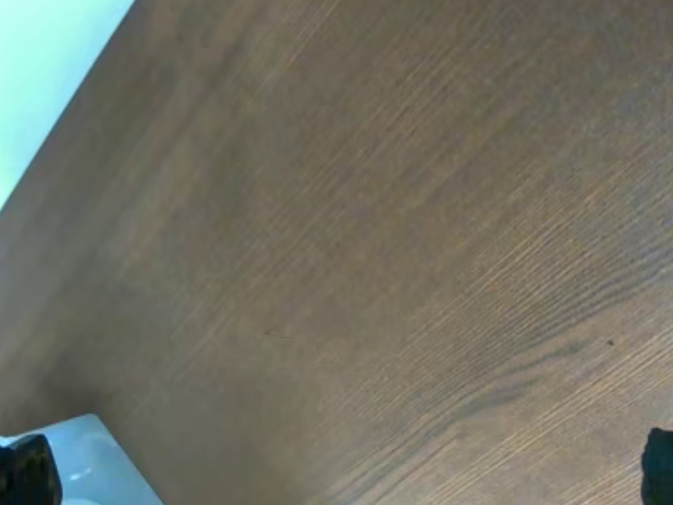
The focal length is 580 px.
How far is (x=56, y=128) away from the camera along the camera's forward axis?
0.523 m

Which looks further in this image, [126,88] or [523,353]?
[126,88]

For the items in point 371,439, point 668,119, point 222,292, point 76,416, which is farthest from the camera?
point 76,416

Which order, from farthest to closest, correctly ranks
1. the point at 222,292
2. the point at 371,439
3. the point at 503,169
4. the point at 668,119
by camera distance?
1. the point at 222,292
2. the point at 371,439
3. the point at 503,169
4. the point at 668,119

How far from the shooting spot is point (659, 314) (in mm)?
333

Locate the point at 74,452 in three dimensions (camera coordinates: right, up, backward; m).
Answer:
(-0.214, -0.163, -0.472)

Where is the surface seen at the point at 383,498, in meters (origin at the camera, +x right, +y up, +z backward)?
(0.034, -0.176, -0.414)

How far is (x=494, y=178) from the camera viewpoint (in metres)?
0.366

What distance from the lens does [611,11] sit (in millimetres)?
333

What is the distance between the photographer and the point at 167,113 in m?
0.470

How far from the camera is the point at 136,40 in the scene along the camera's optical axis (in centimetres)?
47.7

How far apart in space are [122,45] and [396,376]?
35.0 centimetres

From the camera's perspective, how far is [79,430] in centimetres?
49.4

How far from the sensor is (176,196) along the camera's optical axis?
472 mm

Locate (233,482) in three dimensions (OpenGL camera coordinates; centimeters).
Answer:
(-8.3, -18.6, -46.8)

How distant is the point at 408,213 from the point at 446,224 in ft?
0.087

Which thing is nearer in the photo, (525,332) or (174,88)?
(525,332)

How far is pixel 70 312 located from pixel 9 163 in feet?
0.482

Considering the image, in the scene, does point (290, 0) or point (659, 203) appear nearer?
point (659, 203)

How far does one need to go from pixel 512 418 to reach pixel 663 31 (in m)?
0.246

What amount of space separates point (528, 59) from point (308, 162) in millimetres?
161

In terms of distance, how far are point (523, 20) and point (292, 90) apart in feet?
0.535

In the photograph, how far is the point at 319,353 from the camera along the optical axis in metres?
0.428
